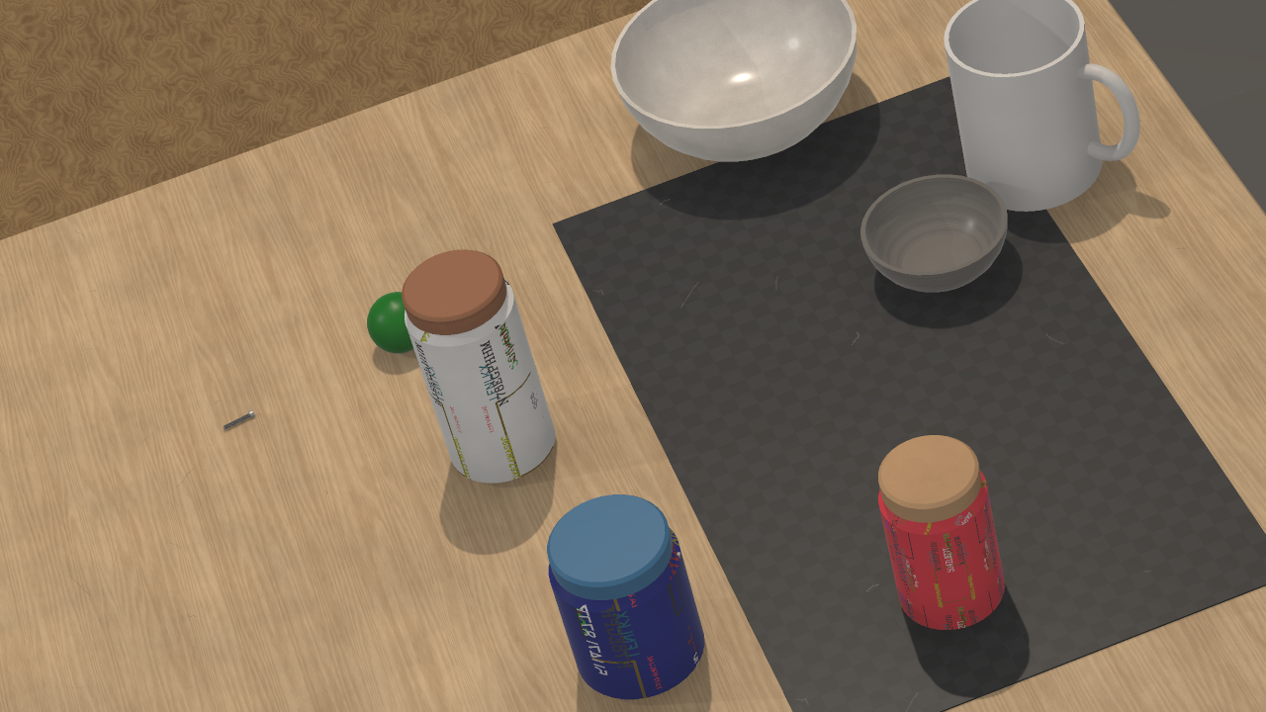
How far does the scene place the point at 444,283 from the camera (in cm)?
203.0

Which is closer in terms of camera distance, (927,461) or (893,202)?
(927,461)

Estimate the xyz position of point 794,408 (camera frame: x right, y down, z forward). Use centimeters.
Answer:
(10.0, 3.3, 210.1)

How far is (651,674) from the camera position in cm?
194.0

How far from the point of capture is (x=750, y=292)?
7.166 ft

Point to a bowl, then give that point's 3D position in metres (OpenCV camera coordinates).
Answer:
(734,72), at (0.069, -0.194, 2.334)

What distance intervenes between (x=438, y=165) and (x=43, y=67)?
320 mm

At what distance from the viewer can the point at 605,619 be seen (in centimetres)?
190.6

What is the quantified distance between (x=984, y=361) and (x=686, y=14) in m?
0.375

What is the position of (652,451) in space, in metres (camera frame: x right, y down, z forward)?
(0.012, 0.059, 2.101)

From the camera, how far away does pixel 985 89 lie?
83.62 inches

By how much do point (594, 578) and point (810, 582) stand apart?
16.2cm

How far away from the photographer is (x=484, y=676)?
1.996 meters

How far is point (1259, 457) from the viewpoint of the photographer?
6.560 ft

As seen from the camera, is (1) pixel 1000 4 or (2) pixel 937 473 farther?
(1) pixel 1000 4

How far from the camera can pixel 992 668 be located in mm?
1923

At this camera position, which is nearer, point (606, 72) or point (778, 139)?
point (778, 139)

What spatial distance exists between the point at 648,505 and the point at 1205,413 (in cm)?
35.2
